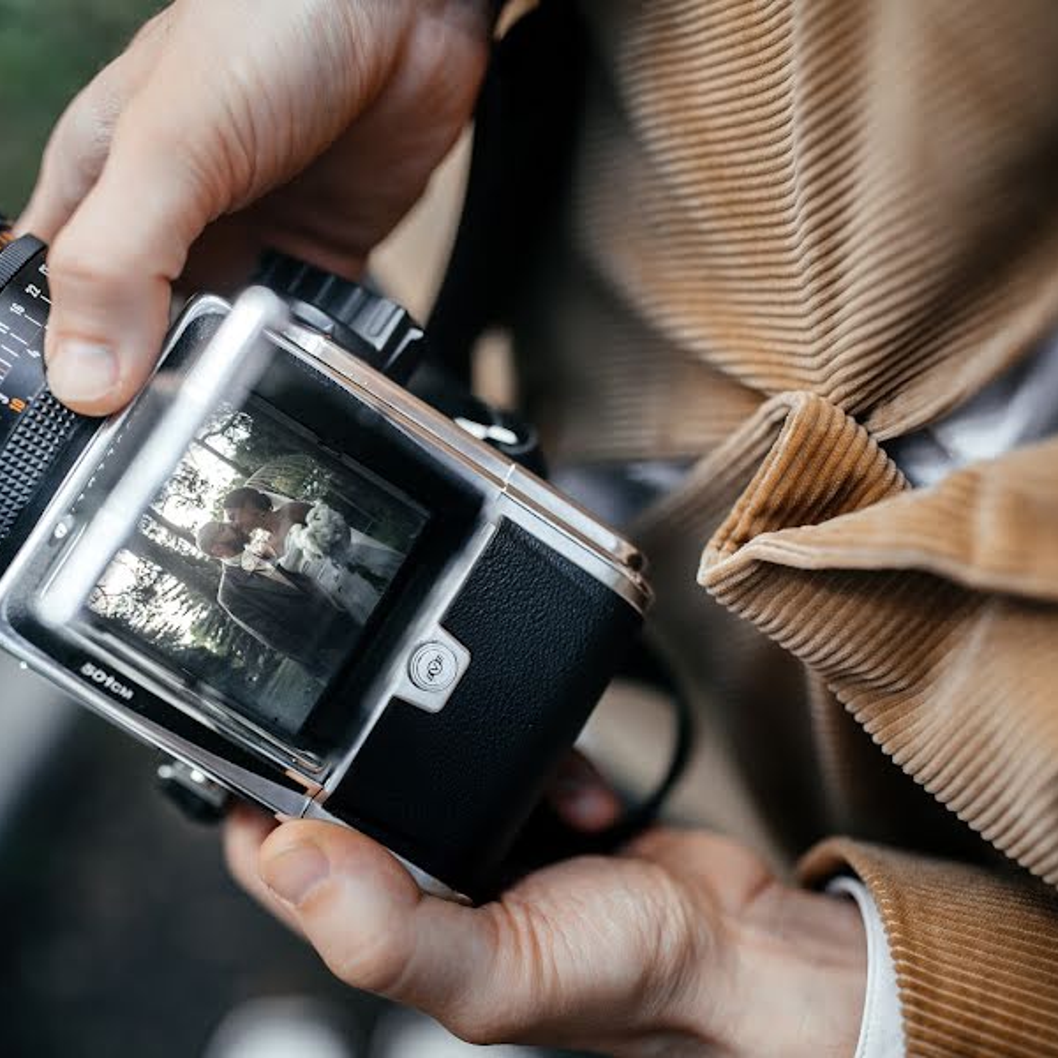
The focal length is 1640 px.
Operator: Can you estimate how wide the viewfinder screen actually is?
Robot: 5.5 centimeters
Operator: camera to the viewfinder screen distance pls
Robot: 33.4 centimeters
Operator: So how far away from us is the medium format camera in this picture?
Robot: 33.1 centimeters
